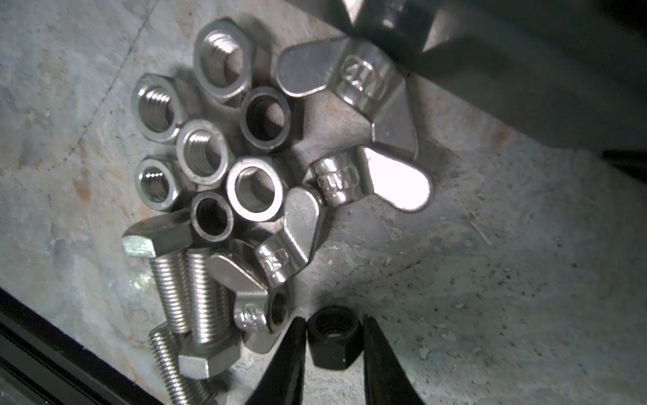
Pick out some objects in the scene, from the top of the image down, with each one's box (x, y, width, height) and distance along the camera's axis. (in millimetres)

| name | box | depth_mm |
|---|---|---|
| silver hex nut | [193, 19, 77, 84] | 91 |
| silver hex bolt | [276, 36, 142, 124] | 69 |
| silver hex nut | [131, 73, 75, 71] | 90 |
| silver hex nut | [176, 119, 58, 72] | 91 |
| silver hex bolt | [303, 145, 131, 67] | 73 |
| silver hex nut | [134, 156, 59, 56] | 100 |
| silver hex nut | [226, 156, 68, 66] | 97 |
| silver hex bolt | [255, 186, 72, 101] | 83 |
| silver hex bolt | [122, 210, 70, 124] | 89 |
| silver hex nut | [122, 210, 71, 49] | 88 |
| silver hex bolt | [178, 248, 63, 131] | 97 |
| silver hex bolt | [149, 323, 66, 82] | 109 |
| silver hex nut | [178, 330, 63, 50] | 93 |

